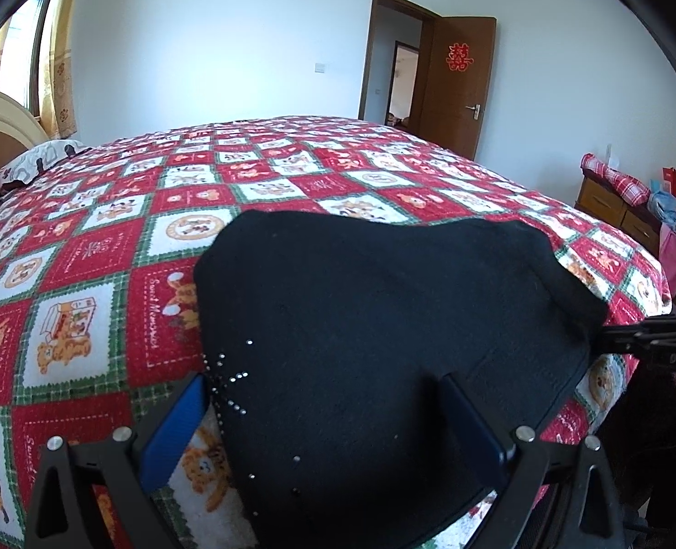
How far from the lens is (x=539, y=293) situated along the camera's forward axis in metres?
0.159

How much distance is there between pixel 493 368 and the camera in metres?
0.115

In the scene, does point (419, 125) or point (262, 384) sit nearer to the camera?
point (262, 384)

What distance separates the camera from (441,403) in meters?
0.095

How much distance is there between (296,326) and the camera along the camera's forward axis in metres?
0.107

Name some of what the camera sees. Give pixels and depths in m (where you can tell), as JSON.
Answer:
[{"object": "brown door", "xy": [458, 84], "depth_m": 2.094}, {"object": "wooden cabinet", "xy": [614, 207]}]

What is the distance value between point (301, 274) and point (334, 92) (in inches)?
104.03

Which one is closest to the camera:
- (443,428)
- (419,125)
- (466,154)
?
(443,428)

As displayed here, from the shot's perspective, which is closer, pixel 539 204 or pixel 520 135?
pixel 539 204

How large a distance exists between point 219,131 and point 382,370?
3.030 ft

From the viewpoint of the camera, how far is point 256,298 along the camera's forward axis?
11.2 centimetres

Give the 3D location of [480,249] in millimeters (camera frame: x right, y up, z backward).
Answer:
(98, 18, -174)

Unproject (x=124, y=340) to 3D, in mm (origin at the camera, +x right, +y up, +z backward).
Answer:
(-116, -34, -117)

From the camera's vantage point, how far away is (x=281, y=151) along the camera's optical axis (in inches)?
21.62

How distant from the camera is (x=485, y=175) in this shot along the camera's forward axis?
638 millimetres

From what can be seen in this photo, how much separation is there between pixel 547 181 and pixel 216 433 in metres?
2.526

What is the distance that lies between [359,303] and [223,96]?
2.389 m

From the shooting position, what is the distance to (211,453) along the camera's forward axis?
0.291ft
